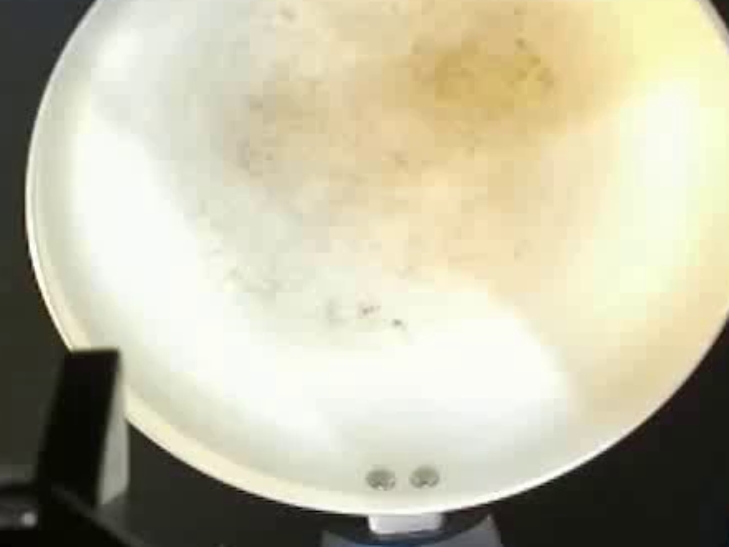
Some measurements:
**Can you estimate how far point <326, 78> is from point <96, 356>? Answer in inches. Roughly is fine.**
Around 13 in, point to point.

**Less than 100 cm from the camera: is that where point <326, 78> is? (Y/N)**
Y

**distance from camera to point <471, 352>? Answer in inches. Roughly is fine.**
21 in or so.

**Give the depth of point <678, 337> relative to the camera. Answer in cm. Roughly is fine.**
About 47 cm from the camera.

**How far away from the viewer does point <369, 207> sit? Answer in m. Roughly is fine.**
Somewhere near 0.50 m.

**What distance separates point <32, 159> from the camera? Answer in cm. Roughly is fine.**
Around 43 cm.

